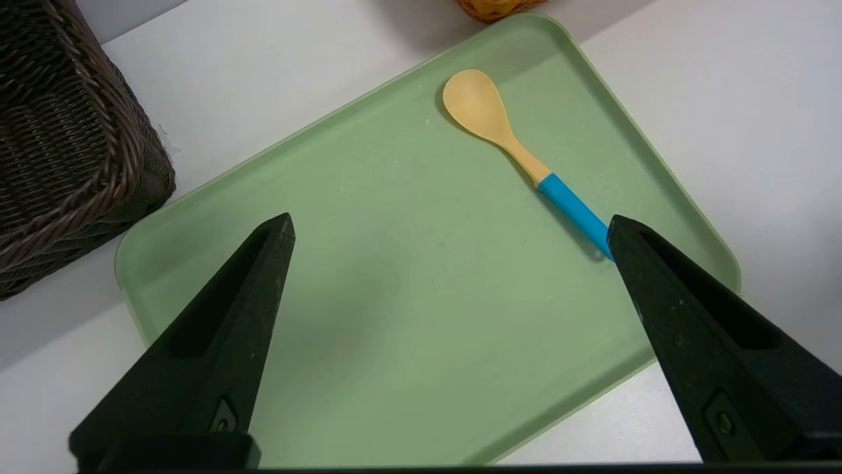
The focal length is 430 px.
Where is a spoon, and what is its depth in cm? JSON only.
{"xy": [471, 99], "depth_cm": 32.1}
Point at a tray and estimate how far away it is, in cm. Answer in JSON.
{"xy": [457, 328], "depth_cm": 29.6}
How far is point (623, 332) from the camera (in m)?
0.290
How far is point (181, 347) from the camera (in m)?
0.076
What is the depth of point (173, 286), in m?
0.310
